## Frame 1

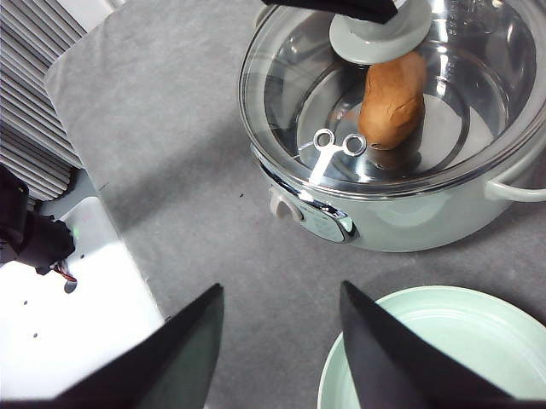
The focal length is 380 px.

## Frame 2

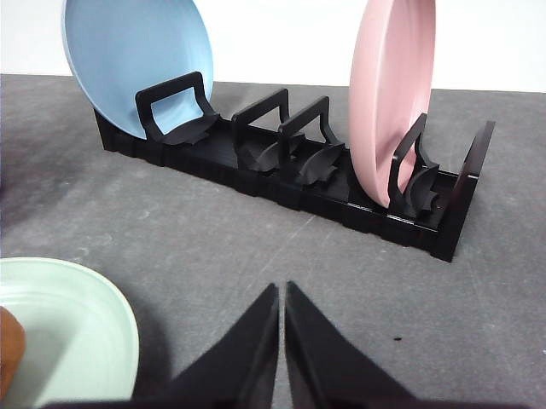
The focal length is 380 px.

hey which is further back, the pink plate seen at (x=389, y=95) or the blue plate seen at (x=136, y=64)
blue plate
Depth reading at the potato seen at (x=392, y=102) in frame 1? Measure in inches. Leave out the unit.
12.7
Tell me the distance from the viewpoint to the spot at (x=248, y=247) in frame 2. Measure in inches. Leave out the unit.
12.7
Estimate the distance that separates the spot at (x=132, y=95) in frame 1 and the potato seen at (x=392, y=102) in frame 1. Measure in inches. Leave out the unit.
16.9
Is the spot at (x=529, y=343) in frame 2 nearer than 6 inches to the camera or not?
No
